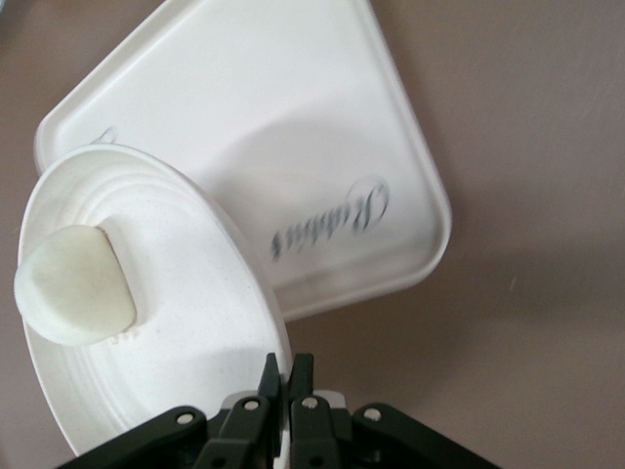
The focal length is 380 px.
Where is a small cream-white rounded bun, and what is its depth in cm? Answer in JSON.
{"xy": [72, 283], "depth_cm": 19.5}
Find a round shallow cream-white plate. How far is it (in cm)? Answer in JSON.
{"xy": [181, 322], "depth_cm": 18.9}
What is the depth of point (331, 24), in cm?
21.2
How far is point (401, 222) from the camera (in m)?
0.214
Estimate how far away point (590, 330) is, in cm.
18.7
